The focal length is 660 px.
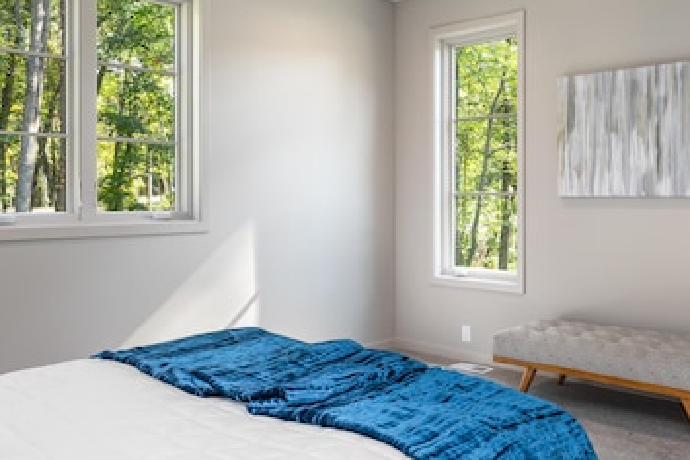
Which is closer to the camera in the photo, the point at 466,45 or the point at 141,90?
the point at 141,90

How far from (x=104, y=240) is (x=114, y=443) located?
219 cm

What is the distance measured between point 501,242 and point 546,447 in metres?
3.05

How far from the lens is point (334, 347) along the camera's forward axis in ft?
7.60

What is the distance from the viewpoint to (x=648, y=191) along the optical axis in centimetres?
354

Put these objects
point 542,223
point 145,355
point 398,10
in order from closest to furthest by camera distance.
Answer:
point 145,355
point 542,223
point 398,10

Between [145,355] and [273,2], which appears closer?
[145,355]

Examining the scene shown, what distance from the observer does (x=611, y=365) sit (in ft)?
10.3

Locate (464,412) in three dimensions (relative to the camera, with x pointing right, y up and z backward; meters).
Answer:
(0.31, -0.46, -1.65)

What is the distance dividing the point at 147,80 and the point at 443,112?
2.03 m

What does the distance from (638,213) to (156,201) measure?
276cm

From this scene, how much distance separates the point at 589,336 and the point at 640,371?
405 millimetres

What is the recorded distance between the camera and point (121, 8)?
3.77 m

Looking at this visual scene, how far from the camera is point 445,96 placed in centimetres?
479

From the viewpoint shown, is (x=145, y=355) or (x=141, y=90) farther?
(x=141, y=90)

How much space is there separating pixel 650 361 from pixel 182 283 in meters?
2.54

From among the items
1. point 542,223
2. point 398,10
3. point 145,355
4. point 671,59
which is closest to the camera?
point 145,355

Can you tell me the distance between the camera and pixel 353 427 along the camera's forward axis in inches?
61.5

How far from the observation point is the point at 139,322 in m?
3.75

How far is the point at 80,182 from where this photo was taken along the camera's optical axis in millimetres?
3591

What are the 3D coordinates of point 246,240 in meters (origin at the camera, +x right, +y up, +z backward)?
(-0.58, -0.06, -4.18)

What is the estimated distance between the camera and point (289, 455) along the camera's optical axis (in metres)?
1.45

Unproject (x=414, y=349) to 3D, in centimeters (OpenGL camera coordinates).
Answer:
(53, -89, -493)
